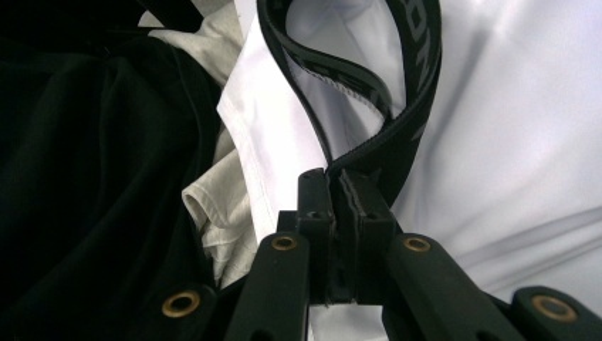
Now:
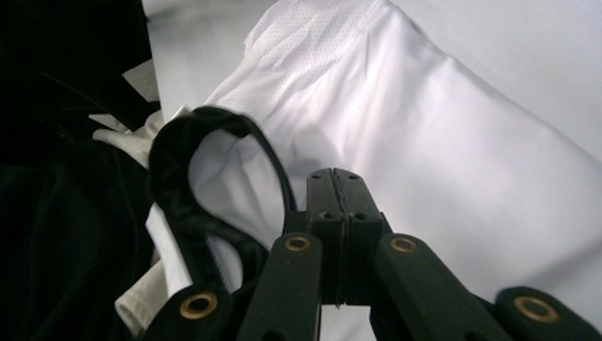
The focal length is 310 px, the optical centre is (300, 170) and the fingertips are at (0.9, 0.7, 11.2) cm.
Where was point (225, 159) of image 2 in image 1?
[325, 17]
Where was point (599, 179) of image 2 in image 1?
out of view
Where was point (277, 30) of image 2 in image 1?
out of view
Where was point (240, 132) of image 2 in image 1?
out of view
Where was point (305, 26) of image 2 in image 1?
out of view
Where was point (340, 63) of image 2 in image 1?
out of view
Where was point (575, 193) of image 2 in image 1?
out of view
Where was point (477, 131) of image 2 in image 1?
out of view
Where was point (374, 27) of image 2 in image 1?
out of view
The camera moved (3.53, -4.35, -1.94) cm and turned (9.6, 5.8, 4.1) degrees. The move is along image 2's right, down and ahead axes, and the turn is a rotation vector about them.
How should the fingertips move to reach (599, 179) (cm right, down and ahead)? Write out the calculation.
Same point in image 1: out of view, so can't triangulate
Depth ≈ 11.9 cm
Right of the camera = (x - centre x) × depth / focal length = (599 - 300) × 11.9 / 310 = 11.5 cm
Down from the camera = (y - centre y) × depth / focal length = (179 - 170) × 11.9 / 310 = 0.3 cm
From the fingertips = (right, down, depth) - fingertips = (11.5, 0.3, 11.9) - (0.9, 0.7, 11.2) = (10.6, -0.4, 0.7) cm
If I closed now, would that point be between the fingertips? no
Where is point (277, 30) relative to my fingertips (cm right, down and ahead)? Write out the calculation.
Same point in image 1: out of view, so can't triangulate
Depth ≈ 20.2 cm
Right of the camera = (x - centre x) × depth / focal length = (277 - 300) × 20.2 / 310 = -1.5 cm
Down from the camera = (y - centre y) × depth / focal length = (30 - 170) × 20.2 / 310 = -9.1 cm
From the fingertips = (right, down, depth) - fingertips = (-1.5, -9.1, 20.2) - (0.9, 0.7, 11.2) = (-2.4, -9.8, 9.0) cm
If I closed now, would that point be between the fingertips? no
